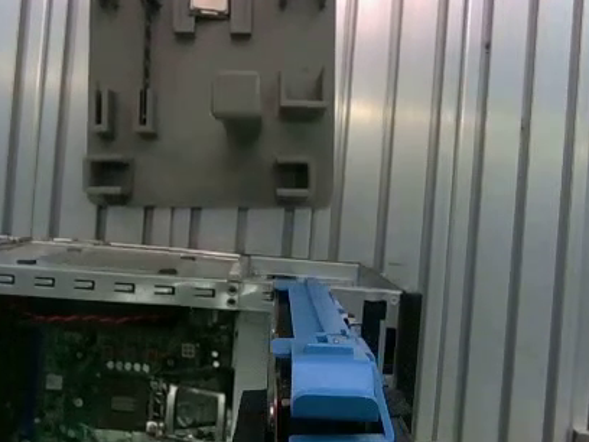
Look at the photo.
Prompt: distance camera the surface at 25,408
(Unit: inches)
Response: about 18.1 inches

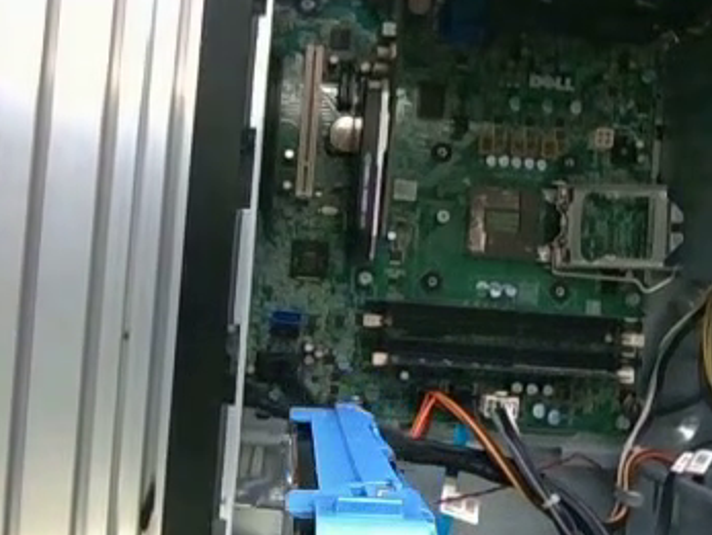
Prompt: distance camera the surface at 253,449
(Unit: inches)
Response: about 17.2 inches

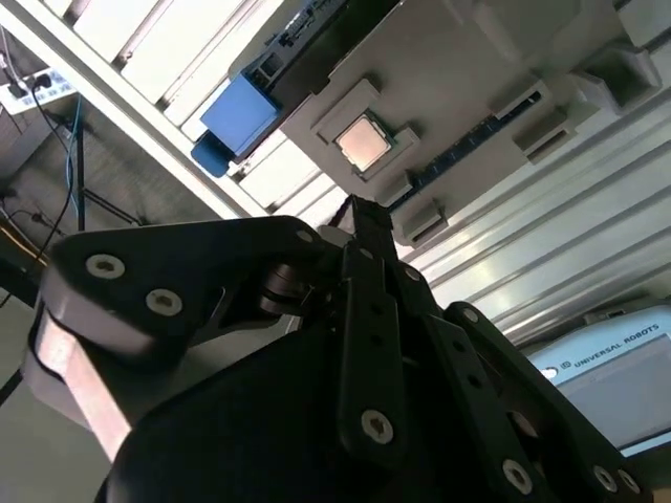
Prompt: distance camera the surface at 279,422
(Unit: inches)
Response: about 2.6 inches

